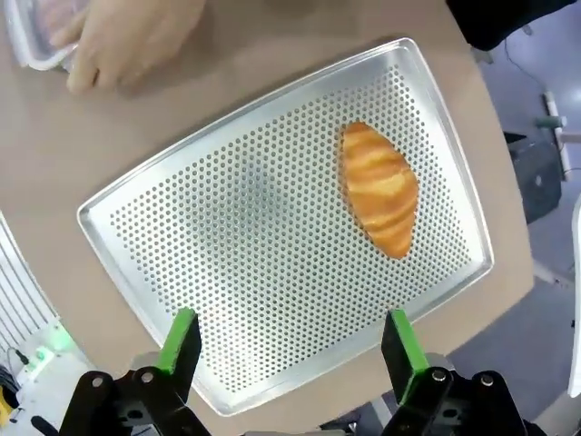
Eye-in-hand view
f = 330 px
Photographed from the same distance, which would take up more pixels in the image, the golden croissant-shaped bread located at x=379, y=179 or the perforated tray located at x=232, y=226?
The perforated tray.

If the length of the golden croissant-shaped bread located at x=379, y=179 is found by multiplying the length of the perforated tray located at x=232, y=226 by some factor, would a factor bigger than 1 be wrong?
Yes.

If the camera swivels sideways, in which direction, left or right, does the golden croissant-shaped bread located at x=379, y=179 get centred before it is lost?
Right.

